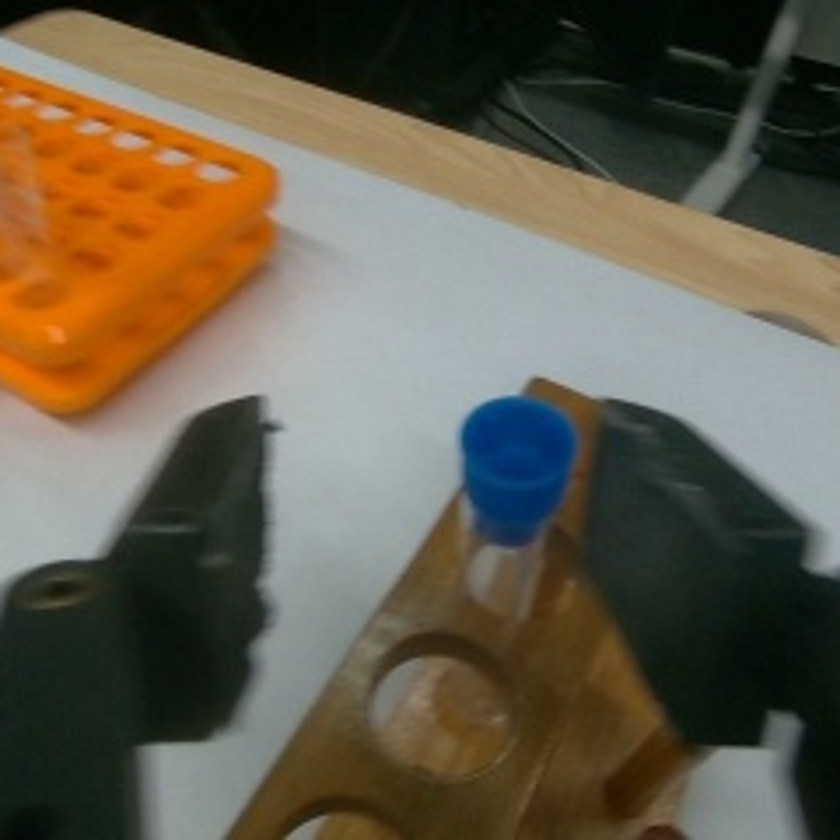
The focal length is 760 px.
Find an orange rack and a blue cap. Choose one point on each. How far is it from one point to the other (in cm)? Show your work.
Orange rack: pixel (159, 197), depth ≈ 28.2 cm
Blue cap: pixel (519, 442), depth ≈ 10.7 cm
Offset in the image plane ≈ 12.8 cm
Depth offset = 28.2 - 10.7 = 17.5 cm
Total distance = sqrt(offset in the image plane^2 + depth offset^2) = sqrt(12.8^2 + 17.5^2) = 21.7 cm
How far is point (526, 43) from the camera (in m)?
1.818
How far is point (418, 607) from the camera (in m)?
0.129
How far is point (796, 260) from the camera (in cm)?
36.9
